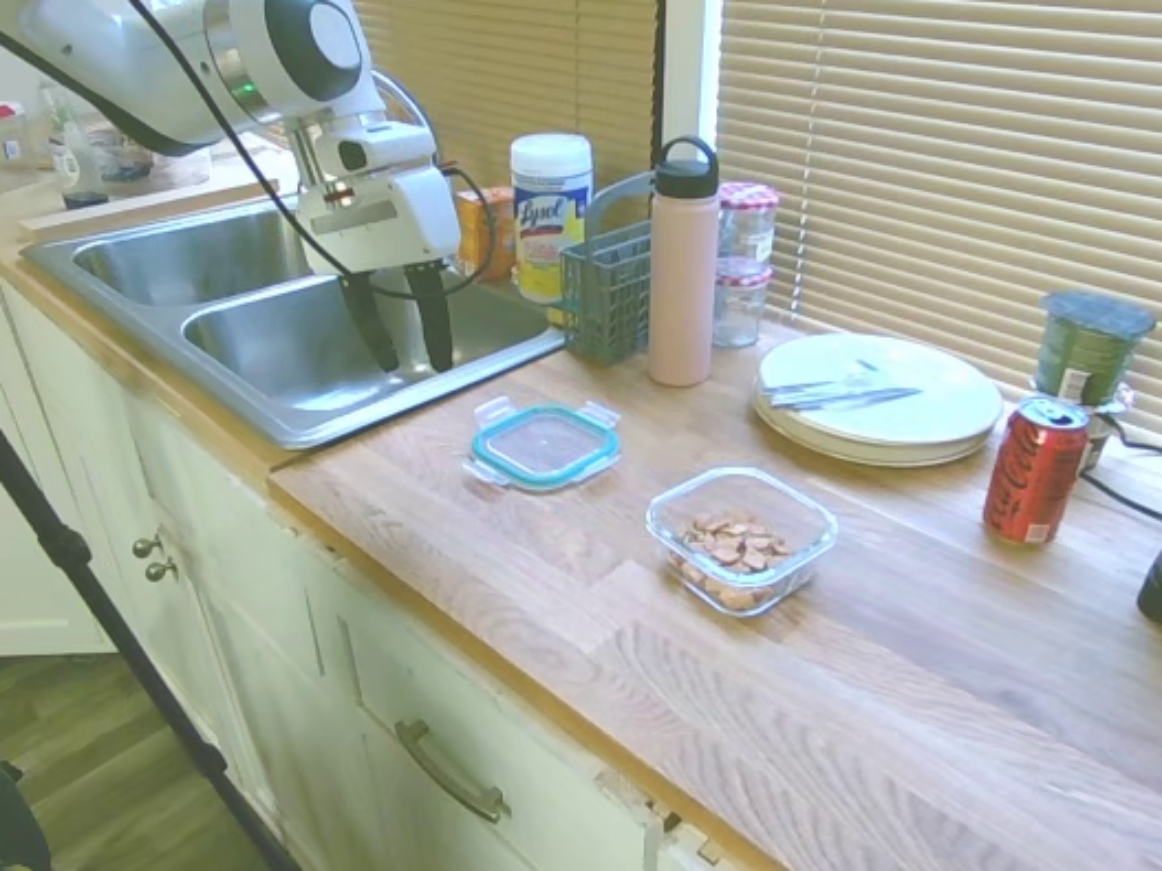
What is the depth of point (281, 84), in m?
0.611
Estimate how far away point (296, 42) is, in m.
0.602
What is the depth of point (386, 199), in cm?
71.0
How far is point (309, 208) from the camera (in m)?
0.795
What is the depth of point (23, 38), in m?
0.516
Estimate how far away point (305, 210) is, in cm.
80.2
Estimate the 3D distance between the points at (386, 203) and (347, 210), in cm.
6.6
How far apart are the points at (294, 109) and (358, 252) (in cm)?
15.5
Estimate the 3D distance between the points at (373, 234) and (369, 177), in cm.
5.9
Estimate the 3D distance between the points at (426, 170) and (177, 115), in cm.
18.2
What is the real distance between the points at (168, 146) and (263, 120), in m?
0.079
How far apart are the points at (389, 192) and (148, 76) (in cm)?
18.2
